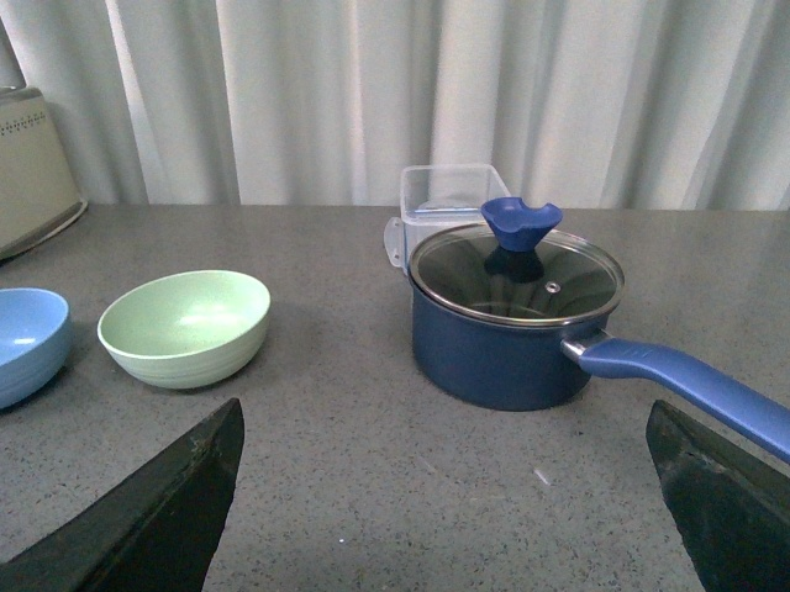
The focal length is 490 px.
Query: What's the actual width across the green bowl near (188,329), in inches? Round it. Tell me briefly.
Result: Looks like 5 inches.
